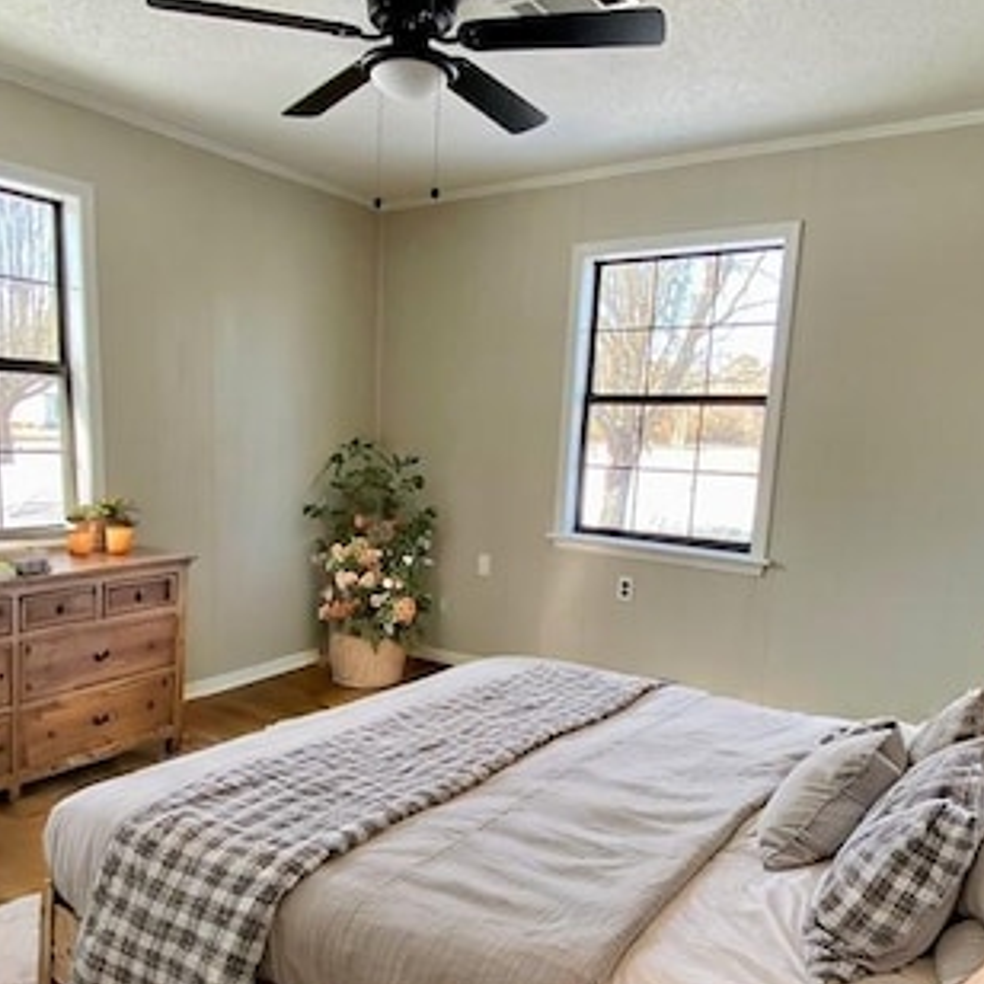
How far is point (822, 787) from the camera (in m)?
1.739
